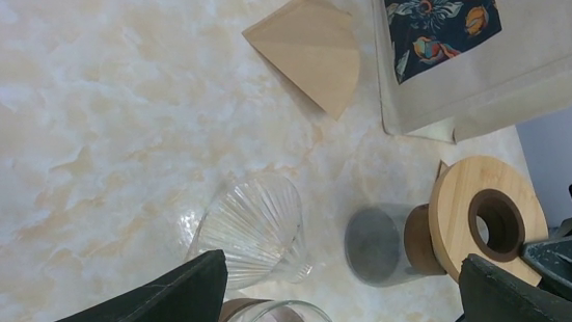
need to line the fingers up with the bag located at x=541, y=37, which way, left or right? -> right
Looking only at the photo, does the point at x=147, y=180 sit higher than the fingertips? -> yes
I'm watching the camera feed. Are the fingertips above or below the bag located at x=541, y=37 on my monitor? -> below
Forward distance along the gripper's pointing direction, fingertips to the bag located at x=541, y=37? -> approximately 26.1 cm
